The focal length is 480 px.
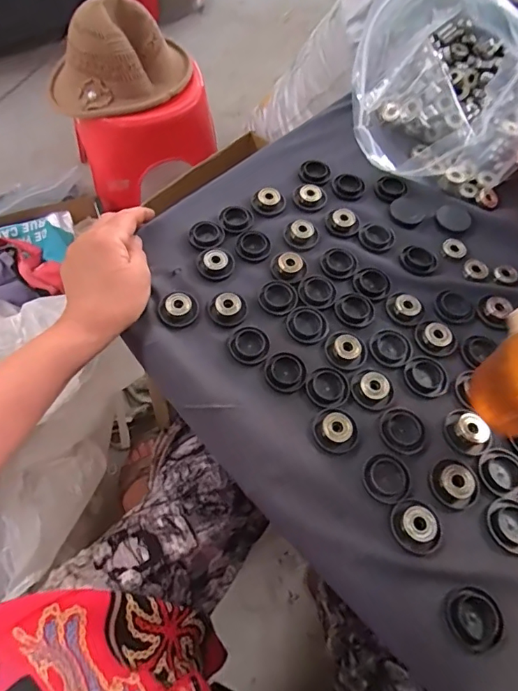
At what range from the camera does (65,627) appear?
1.136ft

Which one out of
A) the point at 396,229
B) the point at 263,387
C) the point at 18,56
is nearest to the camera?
the point at 263,387

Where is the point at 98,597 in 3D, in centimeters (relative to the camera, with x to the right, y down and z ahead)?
(-12.0, 18.5, 37.1)

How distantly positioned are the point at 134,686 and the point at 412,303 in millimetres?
344

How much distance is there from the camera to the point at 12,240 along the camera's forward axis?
0.871 meters

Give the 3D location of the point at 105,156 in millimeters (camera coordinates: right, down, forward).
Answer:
(-313, -385, 928)

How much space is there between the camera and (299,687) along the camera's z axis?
27.77 inches

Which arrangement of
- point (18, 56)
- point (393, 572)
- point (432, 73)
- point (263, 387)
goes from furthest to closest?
point (18, 56) → point (432, 73) → point (263, 387) → point (393, 572)

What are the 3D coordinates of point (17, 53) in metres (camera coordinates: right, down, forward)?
(-0.716, -0.866, 1.305)

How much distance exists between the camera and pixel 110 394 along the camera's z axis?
607mm

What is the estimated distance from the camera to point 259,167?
0.501 m

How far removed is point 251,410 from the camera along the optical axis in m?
0.374

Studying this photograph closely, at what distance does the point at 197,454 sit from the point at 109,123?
735mm

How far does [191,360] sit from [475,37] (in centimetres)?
52.0

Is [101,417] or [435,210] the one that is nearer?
[435,210]

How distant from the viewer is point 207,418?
0.372m

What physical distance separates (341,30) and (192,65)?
368mm

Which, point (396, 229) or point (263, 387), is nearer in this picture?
point (263, 387)

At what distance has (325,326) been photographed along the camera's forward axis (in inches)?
16.29

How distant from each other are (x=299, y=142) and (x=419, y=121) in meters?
0.132

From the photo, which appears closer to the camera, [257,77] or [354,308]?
[354,308]

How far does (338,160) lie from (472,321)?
22.4 centimetres

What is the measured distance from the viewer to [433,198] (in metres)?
0.496
